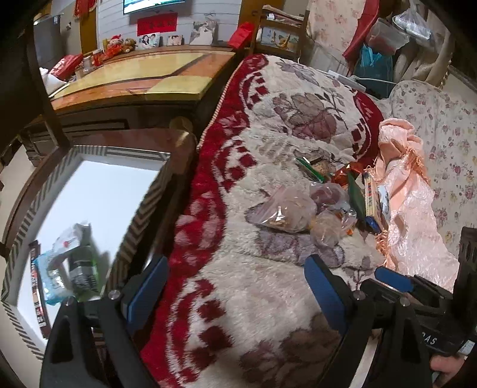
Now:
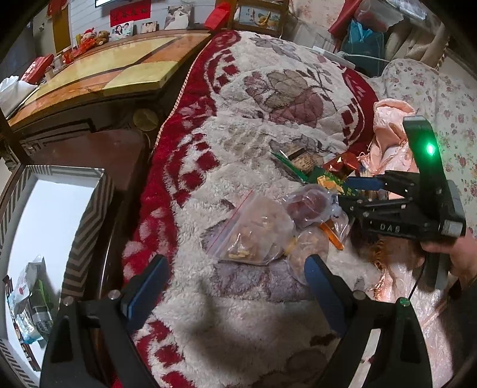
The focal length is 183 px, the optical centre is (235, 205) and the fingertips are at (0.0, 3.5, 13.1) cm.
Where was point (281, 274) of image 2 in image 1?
[306, 241]
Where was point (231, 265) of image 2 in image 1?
[270, 232]
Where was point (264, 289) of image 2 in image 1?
[295, 251]
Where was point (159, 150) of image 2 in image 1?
[205, 150]
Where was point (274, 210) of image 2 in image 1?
[301, 196]
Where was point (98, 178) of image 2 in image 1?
[163, 161]
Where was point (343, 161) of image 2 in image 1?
[351, 167]
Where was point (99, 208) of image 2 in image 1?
[162, 183]
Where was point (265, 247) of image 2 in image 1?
[296, 219]
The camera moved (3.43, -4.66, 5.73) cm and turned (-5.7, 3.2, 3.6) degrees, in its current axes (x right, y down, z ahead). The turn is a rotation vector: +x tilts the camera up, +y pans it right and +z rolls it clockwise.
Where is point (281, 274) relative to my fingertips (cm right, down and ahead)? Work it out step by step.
Same point in image 1: (306, 241)
Lens distortion: small
Without the rotation = (306, 241) rotated by (5.7, -3.2, -3.6) degrees = (295, 218)
Shift in y = 218 - 274 = -56 px
Pixels from centre = 218 - 205 = 13 px
Depth = (focal length · move down - pixels from centre · move ahead) / shift = (183 · (-4.66) - 13 · 5.73) / (-56) = (-852.78 - 74.49) / (-56) = -927.27 / (-56) = 16.6 cm
Right of the camera ≈ 4.4 cm
Down from the camera ≈ 6.6 cm
Offset = (right, down, depth) - fingertips = (4.4, 6.6, 16.6) - (0.0, 3.5, 13.1) = (4.4, 3.1, 3.5) cm
Would closing now pinch that exact spot? no
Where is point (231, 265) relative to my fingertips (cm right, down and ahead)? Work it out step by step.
Same point in image 1: (270, 232)
Lens distortion: small
Without the rotation = (270, 232) rotated by (5.7, -3.2, -3.6) degrees = (260, 212)
Shift in y = 212 - 265 = -53 px
Pixels from centre = 212 - 205 = 7 px
Depth = (focal length · move down - pixels from centre · move ahead) / shift = (183 · (-4.66) - 7 · 5.73) / (-53) = (-852.78 - 40.11) / (-53) = -892.89 / (-53) = 16.8 cm
Right of the camera = (x - centre x) · depth / focal length = (231 - 235) · 16.8 / 183 = -0.4 cm
Down from the camera = (y - centre y) · depth / focal length = (265 - 205) · 16.8 / 183 = 5.5 cm
Offset = (right, down, depth) - fingertips = (-0.4, 5.5, 16.8) - (0.0, 3.5, 13.1) = (-0.4, 2.0, 3.7) cm
Would closing now pinch that exact spot? no
